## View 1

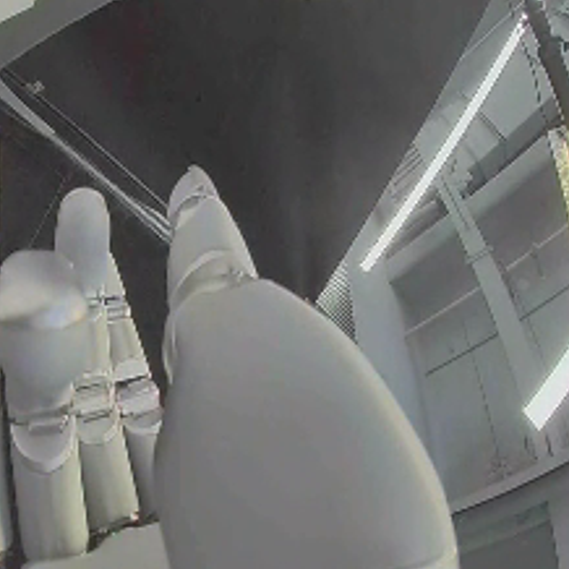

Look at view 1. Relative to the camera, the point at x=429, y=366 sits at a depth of 8.9 feet.
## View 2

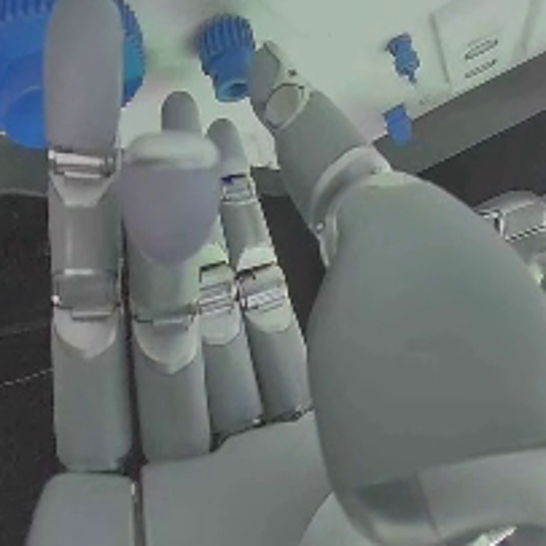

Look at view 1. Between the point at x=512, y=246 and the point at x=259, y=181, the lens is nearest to the point at x=259, y=181.
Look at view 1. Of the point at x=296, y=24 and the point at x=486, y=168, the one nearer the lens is the point at x=296, y=24.
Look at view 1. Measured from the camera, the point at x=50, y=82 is 2.7 feet away.
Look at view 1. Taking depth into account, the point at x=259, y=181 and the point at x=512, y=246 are 8.0 feet apart.
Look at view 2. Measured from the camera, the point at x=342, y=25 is 0.5 feet away.
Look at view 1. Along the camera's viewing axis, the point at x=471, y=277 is 9.1 feet out.
